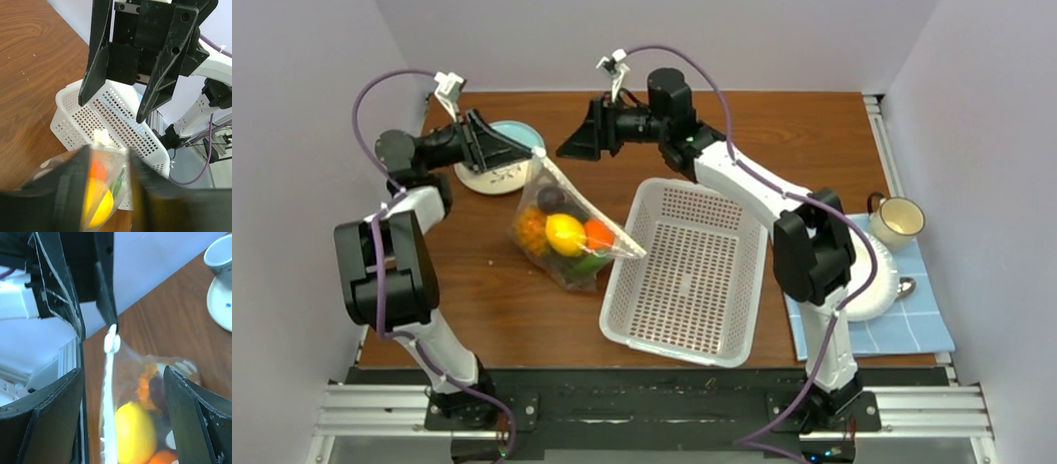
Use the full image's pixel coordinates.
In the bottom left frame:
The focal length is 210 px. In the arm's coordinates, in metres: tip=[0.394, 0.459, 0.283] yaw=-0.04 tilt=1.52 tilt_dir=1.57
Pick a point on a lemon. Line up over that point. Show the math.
Lemon: at (134, 433)
Where the gripper would land: (227, 435)
Error right in the image ~ -0.075 m
Error up in the image ~ -0.013 m
Image right, in the arm's axes = (cos(yaw), sin(yaw)) = (cos(-0.04), sin(-0.04)) = (0.999, -0.040)
Image up, in the arm's axes = (-sin(yaw), cos(yaw)) = (0.040, 0.999)
Move = error right * image right + error up * image up = -0.075 * (0.999, -0.040) + (-0.013) * (0.040, 0.999) = (-0.075, -0.010) m
Target = tip + move = (0.394, 0.459) + (-0.075, -0.010) = (0.319, 0.449) m
Distance to move = sqrt((-0.075)**2 + (-0.010)**2) = 0.076 m
Lined up before the move (within 0.02 m)? 0.076 >= 0.02, so no
